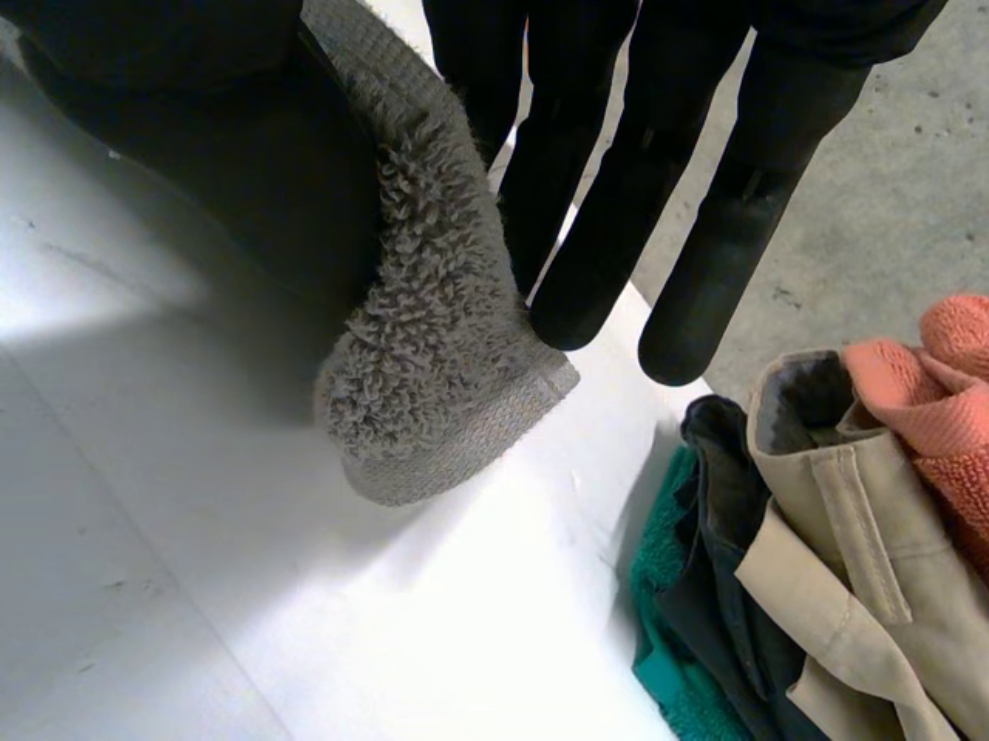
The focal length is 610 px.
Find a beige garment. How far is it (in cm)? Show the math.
Pixel: (846, 487)
Edge pixels: (839, 580), (935, 512)
Size in the image = sqrt((935 - 839)^2 + (580 - 512)^2) = 118 px
Actual size: about 3.5 cm
Depth = focal length * actual size / size in the image = 610 * 3.5 / 118 = 18.1 cm
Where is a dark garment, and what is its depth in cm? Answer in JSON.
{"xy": [713, 613], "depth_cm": 21.7}
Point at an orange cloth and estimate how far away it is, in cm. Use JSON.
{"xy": [907, 378], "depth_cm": 23.5}
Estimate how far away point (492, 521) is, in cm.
22.3
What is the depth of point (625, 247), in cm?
12.9
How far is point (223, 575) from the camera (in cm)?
13.9
